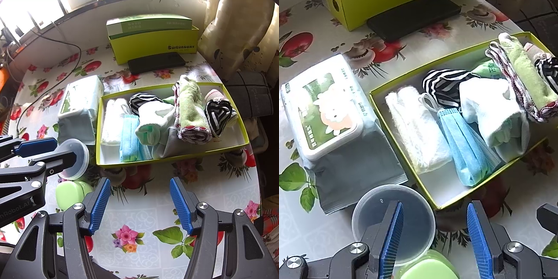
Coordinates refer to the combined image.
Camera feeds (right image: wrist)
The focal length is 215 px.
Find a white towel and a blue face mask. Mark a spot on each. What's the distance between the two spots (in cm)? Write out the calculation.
White towel: pixel (414, 124), depth ≈ 23.2 cm
Blue face mask: pixel (464, 141), depth ≈ 22.0 cm
Difference in the image plane ≈ 5.7 cm
Depth difference = 23.2 - 22.0 = 1.2 cm
Straight-line distance = √(difference in the image plane² + depth difference²) = √(5.7² + 1.2²) = 5.8 cm
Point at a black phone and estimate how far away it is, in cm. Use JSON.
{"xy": [414, 16], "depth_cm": 31.8}
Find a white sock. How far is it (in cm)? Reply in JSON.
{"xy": [498, 113], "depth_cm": 18.9}
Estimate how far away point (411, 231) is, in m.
0.173
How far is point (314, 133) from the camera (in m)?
0.179
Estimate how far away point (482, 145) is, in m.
0.231
